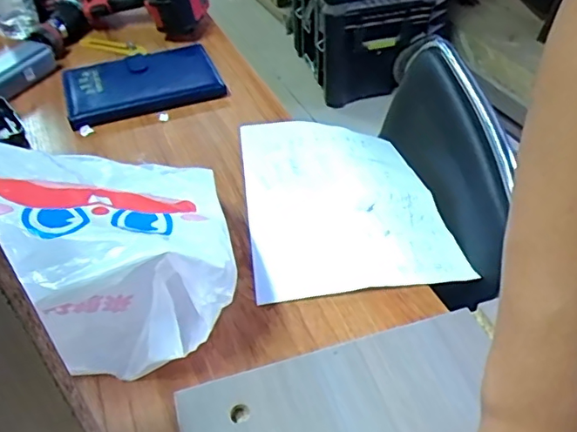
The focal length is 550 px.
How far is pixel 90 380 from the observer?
1.488 ft

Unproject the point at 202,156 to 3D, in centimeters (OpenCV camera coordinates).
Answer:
(-10.5, -7.3, 67.8)

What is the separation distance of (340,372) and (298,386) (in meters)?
0.034

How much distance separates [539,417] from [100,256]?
0.959 feet

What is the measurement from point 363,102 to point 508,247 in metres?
1.712

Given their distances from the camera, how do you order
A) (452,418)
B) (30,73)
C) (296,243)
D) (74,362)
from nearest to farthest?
(452,418) → (74,362) → (296,243) → (30,73)

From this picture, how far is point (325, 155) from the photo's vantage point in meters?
0.667

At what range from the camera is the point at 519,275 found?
34.1cm

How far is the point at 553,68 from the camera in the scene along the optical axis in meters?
0.334

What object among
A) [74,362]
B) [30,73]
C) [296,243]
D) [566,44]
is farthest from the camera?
[30,73]

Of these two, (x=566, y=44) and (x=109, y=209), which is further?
(x=109, y=209)

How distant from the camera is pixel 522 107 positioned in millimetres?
1879

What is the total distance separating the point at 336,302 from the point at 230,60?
0.473 m

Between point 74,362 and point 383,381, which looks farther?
point 74,362

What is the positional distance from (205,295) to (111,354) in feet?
0.390

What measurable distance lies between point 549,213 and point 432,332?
158 mm

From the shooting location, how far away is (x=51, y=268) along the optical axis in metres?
0.378

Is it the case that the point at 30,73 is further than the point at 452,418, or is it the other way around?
the point at 30,73

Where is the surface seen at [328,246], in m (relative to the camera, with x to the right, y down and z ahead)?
(0.040, 0.030, 0.553)

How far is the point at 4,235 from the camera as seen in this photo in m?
0.384

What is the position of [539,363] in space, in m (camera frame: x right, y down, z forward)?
(0.145, 0.086, 0.321)

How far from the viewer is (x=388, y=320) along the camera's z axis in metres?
0.485

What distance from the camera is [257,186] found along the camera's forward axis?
60.5 cm
